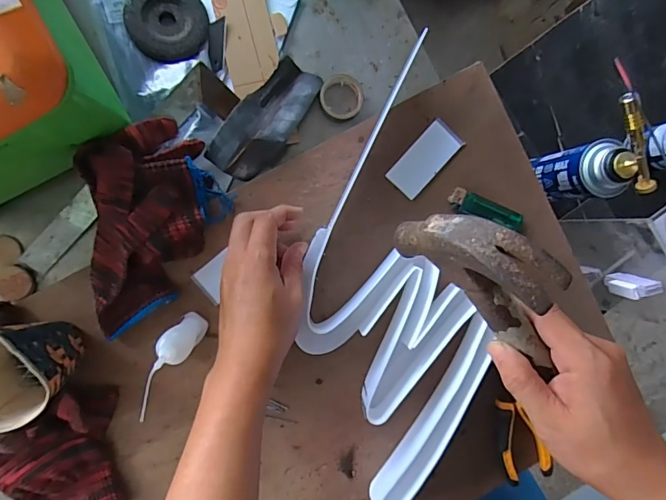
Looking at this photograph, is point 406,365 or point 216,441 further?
point 406,365

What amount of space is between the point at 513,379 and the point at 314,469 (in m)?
0.262

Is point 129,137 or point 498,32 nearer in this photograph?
point 129,137

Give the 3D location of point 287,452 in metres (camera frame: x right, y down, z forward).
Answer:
(-0.048, 0.212, 0.466)

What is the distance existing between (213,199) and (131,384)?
8.01 inches

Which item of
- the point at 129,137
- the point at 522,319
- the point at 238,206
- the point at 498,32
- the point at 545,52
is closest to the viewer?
the point at 522,319

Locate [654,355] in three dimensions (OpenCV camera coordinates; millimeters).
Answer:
(973, 318, 1317)

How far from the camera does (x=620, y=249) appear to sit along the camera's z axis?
517 millimetres

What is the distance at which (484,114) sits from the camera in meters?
0.460

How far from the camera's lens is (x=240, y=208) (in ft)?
1.457

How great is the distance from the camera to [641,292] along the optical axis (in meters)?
0.493

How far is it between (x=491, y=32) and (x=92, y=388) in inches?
48.44

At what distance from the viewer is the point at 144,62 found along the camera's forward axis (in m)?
0.435

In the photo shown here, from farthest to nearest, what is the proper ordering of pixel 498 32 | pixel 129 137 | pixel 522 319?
1. pixel 498 32
2. pixel 129 137
3. pixel 522 319

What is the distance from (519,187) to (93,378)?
46.8 centimetres

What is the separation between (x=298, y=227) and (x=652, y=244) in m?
0.379

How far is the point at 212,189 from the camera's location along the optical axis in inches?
17.80

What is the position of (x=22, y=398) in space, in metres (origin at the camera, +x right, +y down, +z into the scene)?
(-0.278, 0.133, 0.406)

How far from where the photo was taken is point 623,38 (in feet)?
2.178

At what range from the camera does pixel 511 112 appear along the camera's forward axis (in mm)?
666

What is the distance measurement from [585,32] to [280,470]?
0.732 metres

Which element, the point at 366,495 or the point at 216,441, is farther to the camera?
the point at 366,495

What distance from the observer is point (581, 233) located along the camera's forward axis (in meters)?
0.579
